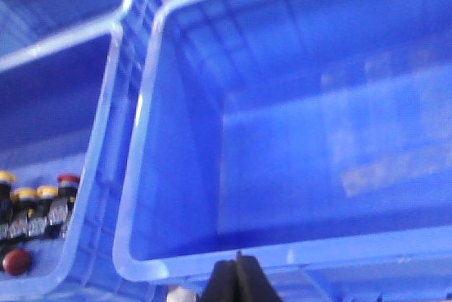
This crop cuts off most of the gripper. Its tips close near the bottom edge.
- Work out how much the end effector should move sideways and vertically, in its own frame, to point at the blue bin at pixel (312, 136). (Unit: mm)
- 97 mm to the right / 56 mm down
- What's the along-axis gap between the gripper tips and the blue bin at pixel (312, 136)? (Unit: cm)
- 39.1 cm
